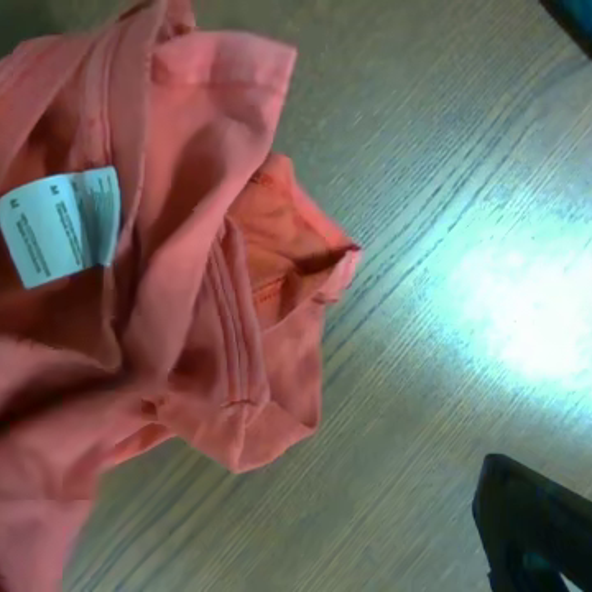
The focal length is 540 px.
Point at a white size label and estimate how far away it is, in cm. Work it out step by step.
Position in the image: (58, 212)
Edge pixels: (7, 241), (119, 209)
Size in pixels = sqrt((119 - 7)^2 + (241 - 209)^2) = 116 px
True size ≈ 3.6 cm
Distance from the camera = focal length * true size / size in pixels = 540 * 3.6 / 116 = 16.8 cm
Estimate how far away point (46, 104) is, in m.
0.167
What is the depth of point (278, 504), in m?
0.286
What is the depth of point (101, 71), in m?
0.169
